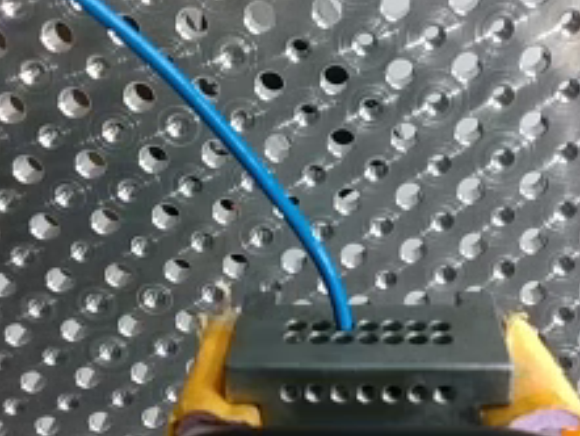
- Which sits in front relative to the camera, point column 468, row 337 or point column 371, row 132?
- Point column 468, row 337
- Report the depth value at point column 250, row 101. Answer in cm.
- Approx. 27.2 centimetres
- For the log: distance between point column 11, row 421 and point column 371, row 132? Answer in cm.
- Approx. 19.0 centimetres
